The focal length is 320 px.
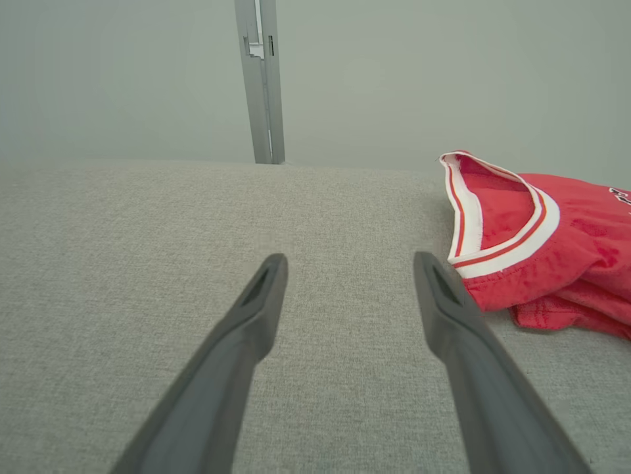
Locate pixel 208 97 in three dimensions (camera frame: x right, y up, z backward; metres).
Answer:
(-0.229, 0.300, -0.713)

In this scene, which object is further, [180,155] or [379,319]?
[180,155]

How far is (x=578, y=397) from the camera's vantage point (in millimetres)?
177

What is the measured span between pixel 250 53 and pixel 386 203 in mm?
493

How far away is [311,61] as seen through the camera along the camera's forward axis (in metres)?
0.655

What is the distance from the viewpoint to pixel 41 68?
28.26 inches

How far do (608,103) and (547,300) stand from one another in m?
0.686

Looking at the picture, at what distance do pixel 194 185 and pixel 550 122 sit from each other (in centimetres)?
72.2

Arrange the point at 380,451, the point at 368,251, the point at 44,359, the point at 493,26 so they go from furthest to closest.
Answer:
the point at 493,26, the point at 368,251, the point at 44,359, the point at 380,451

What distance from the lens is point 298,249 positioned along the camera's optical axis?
0.925 ft

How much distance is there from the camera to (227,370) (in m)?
0.070

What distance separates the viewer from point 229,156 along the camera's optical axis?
78.2 centimetres

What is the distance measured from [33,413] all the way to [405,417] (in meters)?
0.204

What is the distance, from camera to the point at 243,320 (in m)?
0.082

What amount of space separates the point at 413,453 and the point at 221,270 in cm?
18.0

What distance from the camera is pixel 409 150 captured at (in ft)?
2.394

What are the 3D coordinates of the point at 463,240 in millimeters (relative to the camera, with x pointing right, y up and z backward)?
(116, -3, -247)

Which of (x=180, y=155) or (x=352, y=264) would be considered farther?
(x=180, y=155)

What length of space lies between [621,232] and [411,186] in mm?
220

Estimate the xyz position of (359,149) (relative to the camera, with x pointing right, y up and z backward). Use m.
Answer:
(0.104, 0.203, -0.745)

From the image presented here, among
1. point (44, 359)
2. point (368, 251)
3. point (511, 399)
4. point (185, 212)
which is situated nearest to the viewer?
point (511, 399)

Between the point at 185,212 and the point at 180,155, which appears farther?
the point at 180,155

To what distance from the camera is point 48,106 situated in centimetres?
76.7
